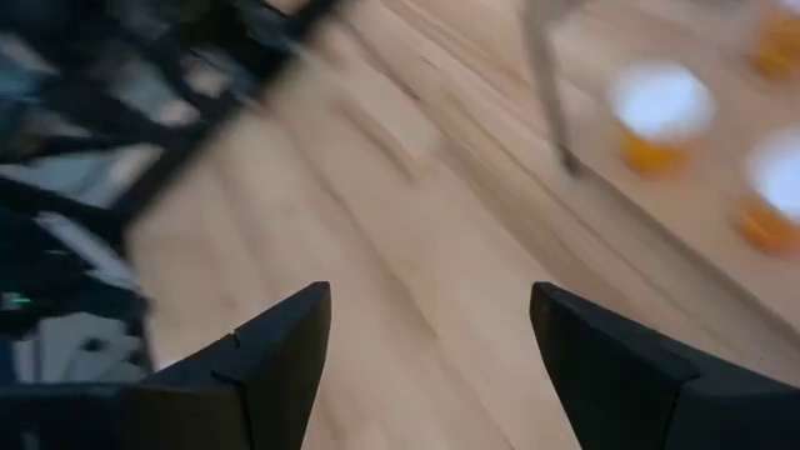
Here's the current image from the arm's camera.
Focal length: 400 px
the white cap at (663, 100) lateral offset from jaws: right 0.145 metres
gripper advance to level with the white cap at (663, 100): 0.151 metres
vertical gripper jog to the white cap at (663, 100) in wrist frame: up 0.043 metres
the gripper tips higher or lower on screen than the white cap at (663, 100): lower
